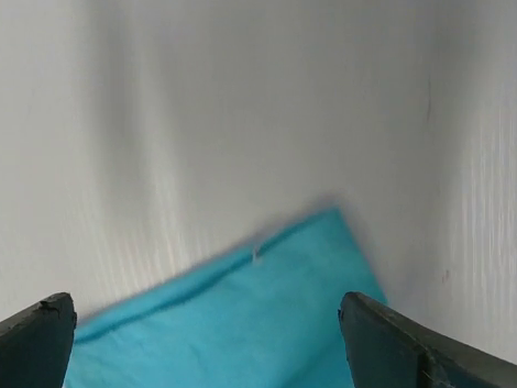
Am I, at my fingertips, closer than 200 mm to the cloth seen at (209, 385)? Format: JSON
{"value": true}
